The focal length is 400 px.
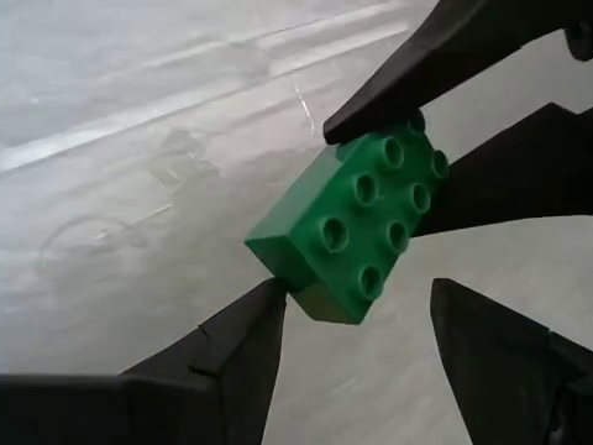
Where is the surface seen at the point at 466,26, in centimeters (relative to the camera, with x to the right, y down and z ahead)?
(3.8, -4.4, 8.8)

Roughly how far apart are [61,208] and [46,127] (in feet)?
0.125

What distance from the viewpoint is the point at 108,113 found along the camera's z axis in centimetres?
20.2

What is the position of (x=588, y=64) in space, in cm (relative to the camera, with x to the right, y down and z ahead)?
(32.8, -17.7, 43.5)

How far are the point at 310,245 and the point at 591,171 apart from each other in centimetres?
7.6

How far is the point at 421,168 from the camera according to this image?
0.111m

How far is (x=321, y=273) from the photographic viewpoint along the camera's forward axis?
92 mm

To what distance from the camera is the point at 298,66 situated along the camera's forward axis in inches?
10.07

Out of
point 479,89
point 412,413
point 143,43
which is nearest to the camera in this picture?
point 143,43

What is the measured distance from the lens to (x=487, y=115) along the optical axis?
0.341 m

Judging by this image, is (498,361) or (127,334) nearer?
(498,361)

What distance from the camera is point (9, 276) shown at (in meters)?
0.177

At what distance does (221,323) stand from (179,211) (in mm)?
146

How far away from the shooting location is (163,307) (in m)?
0.205

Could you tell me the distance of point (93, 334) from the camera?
18.9 centimetres

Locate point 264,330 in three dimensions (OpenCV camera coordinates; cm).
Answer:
(-0.7, 2.3, 8.4)

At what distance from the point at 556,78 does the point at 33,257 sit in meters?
0.472

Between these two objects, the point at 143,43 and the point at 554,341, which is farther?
the point at 143,43

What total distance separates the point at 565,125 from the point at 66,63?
0.696ft

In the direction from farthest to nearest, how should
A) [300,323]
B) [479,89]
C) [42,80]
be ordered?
[479,89], [300,323], [42,80]

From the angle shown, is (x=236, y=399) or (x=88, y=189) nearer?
(x=236, y=399)

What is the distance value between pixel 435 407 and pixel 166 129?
10.15 inches

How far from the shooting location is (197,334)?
73 millimetres
